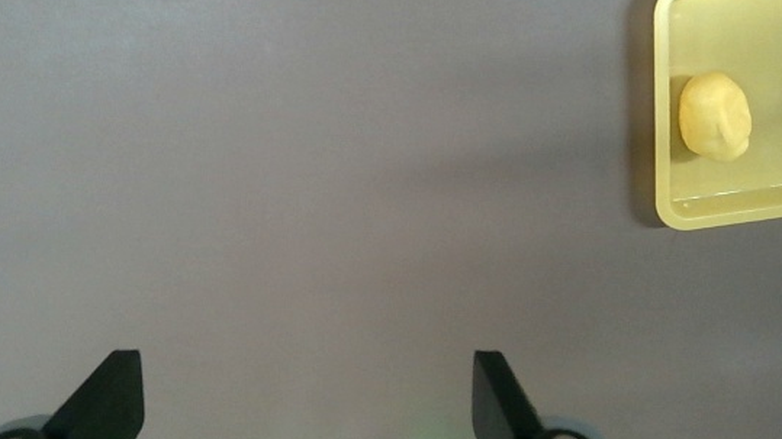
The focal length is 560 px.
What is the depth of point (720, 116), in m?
0.546
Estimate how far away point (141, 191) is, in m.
0.615
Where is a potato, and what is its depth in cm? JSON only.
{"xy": [715, 116], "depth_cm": 54.7}
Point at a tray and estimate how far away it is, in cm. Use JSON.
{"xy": [686, 212], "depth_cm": 59.9}
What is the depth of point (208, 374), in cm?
67.0
